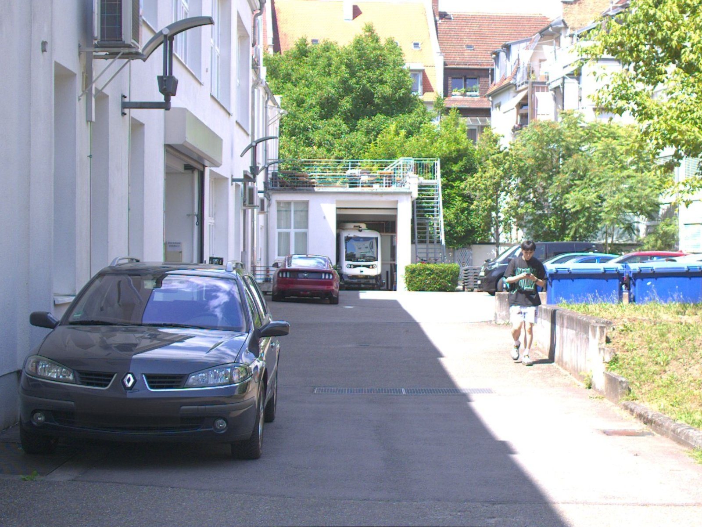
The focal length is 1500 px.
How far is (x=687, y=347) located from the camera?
16.8 m

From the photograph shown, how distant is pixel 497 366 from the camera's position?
21.1 metres

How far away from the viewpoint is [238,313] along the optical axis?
45.1 ft

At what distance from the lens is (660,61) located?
63.3 feet

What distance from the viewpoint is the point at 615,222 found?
2472 inches

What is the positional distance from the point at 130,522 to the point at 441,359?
1357 centimetres

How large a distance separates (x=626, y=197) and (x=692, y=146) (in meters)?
45.0

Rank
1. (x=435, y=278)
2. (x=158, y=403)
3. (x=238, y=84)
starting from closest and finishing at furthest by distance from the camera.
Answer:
1. (x=158, y=403)
2. (x=238, y=84)
3. (x=435, y=278)

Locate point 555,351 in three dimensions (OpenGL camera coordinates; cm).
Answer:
(309, -132, -2271)

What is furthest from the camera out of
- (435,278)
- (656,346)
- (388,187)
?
(388,187)

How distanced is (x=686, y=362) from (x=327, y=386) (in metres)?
4.35

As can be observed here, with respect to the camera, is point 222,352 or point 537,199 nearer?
point 222,352

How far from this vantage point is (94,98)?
51.2 feet

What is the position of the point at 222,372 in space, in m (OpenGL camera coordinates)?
(-0.91, -0.77, -10.65)

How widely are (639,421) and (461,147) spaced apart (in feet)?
184

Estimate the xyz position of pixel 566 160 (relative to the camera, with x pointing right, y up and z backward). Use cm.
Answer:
(985, 466, -6875)

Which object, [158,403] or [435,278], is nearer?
[158,403]

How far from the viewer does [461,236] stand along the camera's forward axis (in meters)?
70.0

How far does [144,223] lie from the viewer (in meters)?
21.2

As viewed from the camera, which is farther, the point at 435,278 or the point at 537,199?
the point at 537,199

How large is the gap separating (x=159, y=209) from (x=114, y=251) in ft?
13.6

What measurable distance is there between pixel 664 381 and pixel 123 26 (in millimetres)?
6779

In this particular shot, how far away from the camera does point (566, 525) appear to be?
893cm
